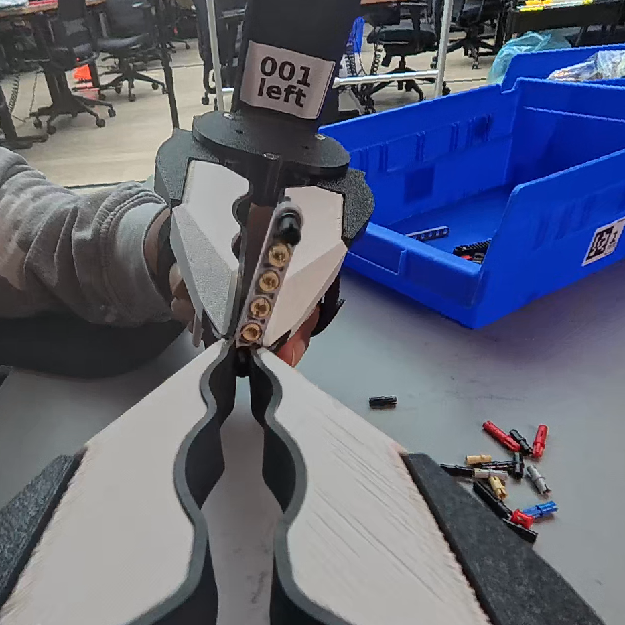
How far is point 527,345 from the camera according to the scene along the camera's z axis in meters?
0.385

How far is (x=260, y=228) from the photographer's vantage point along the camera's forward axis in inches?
10.22

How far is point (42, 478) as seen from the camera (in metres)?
0.081

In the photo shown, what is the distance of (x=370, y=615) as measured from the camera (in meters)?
0.064

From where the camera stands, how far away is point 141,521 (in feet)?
0.245

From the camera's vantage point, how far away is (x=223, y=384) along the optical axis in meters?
0.120

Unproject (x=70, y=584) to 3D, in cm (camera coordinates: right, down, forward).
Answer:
(-3.2, 3.6, 6.3)

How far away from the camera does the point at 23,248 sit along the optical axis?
0.366 metres

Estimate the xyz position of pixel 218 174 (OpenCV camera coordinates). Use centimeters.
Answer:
(-3.9, -5.2, 22.5)

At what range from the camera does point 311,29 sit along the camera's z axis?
0.250 metres

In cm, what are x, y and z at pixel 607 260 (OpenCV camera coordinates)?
(23.0, -3.2, 47.4)

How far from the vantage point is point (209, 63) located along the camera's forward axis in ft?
10.572
